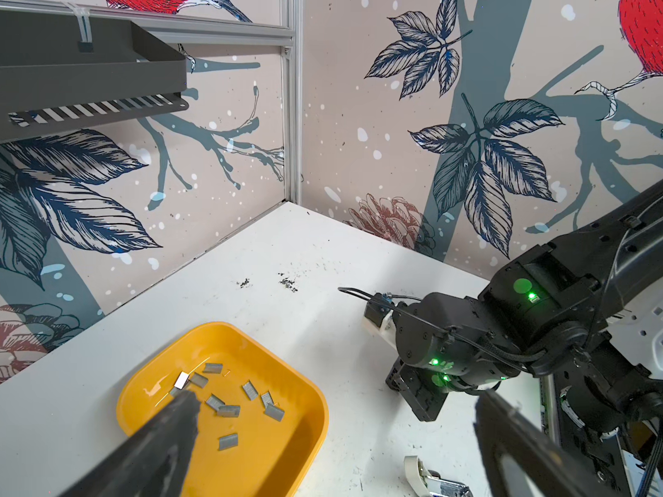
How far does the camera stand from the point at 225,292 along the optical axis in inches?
22.70

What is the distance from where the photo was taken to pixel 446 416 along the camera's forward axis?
421 millimetres

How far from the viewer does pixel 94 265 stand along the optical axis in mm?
500

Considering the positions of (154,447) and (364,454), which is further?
(364,454)

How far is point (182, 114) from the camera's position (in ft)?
1.80

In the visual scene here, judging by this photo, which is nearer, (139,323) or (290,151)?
(139,323)

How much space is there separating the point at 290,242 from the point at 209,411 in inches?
15.76

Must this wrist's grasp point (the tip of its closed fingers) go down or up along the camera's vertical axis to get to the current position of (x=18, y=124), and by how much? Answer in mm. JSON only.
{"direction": "up", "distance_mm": 156}

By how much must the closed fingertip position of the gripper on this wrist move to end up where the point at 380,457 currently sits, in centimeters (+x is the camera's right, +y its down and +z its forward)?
(6.4, 21.0, 28.0)

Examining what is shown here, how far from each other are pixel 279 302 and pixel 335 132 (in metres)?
0.45

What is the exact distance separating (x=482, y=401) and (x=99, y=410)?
1.650 feet

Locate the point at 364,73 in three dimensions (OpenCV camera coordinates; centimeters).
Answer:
(7.6, -38.0, 63.8)

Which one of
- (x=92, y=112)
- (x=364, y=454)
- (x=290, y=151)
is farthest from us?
(x=290, y=151)

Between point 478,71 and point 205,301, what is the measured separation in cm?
67.2

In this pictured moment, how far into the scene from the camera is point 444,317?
0.25 meters

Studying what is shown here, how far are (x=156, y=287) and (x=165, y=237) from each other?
101 mm

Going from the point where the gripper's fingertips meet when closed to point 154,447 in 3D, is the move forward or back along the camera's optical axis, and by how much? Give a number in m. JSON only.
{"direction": "back", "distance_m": 0.021}

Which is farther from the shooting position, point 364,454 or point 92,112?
point 364,454

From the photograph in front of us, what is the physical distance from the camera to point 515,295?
0.881 feet

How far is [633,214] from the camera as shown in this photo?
23.1 centimetres

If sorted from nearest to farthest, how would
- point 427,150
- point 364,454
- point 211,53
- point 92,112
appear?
point 92,112
point 364,454
point 211,53
point 427,150

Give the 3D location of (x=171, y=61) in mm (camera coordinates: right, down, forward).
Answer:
(-200, -220, 349)

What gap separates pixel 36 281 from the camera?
0.44 m

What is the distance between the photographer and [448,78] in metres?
0.55

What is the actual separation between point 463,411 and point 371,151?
562mm

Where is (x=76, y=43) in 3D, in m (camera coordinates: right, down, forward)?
(-0.319, -0.240, 0.349)

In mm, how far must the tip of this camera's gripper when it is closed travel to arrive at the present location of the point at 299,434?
349
